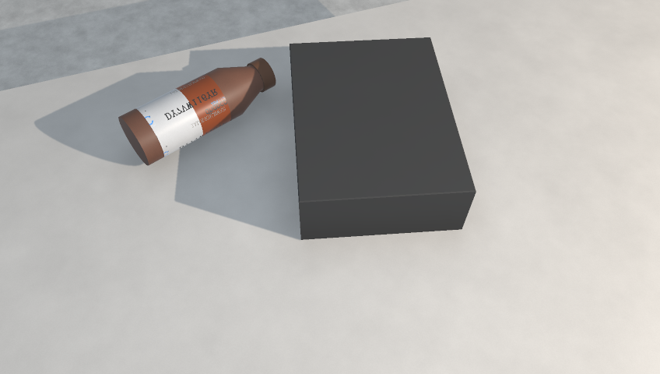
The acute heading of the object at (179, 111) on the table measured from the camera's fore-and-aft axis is 50°.
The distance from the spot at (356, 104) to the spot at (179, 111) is 6.0 inches.
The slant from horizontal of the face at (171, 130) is 60°.
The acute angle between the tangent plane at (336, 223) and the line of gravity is 0°.
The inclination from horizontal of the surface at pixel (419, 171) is 0°.
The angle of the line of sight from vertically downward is 37°.
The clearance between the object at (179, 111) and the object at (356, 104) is 0.6 inches.
